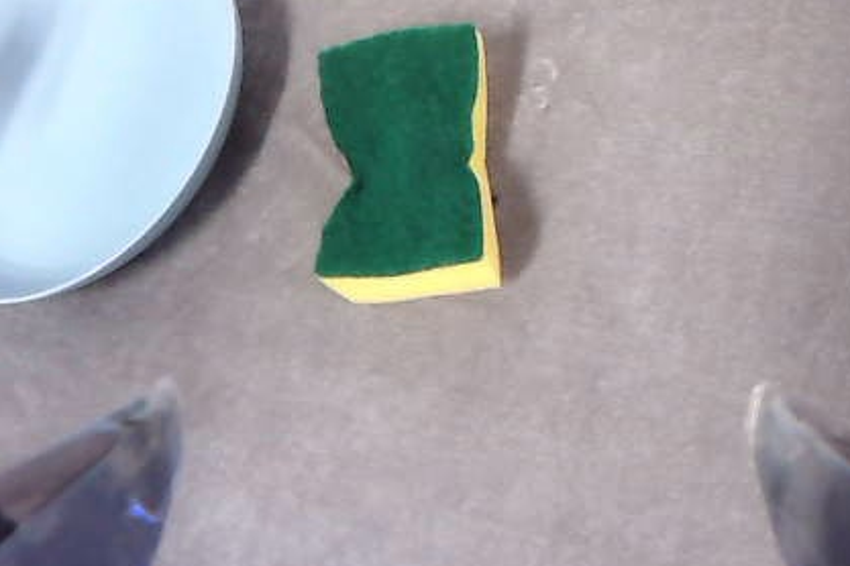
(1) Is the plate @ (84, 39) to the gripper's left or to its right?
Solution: I'm going with left.
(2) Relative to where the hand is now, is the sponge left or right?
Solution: Left for the sponge.
